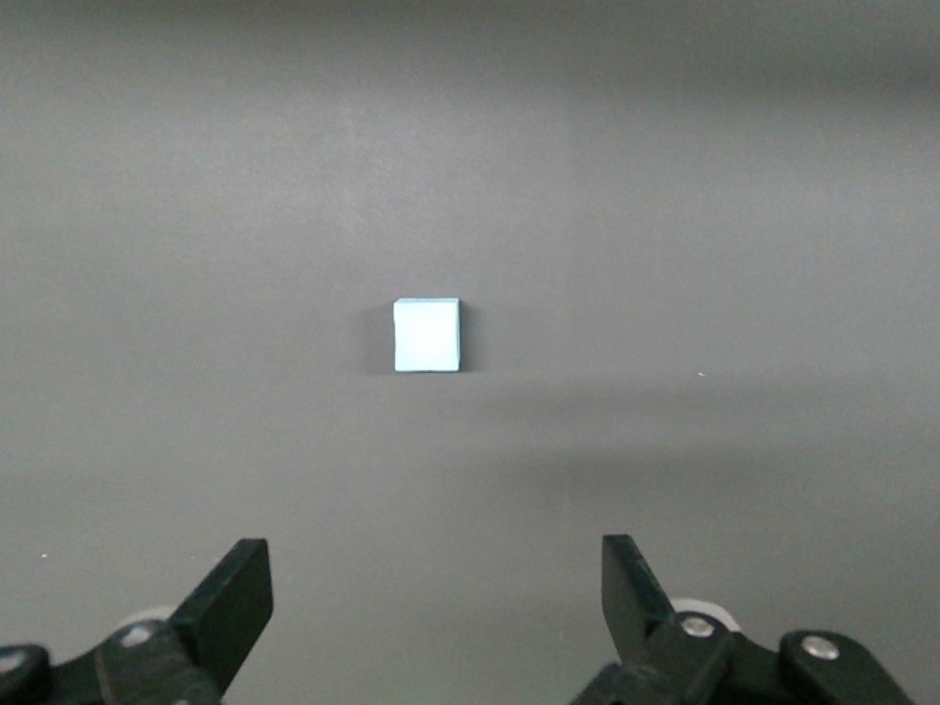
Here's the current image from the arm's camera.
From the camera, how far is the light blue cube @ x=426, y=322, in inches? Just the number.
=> 20.8
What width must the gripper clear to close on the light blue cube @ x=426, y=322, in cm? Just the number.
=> 5.9
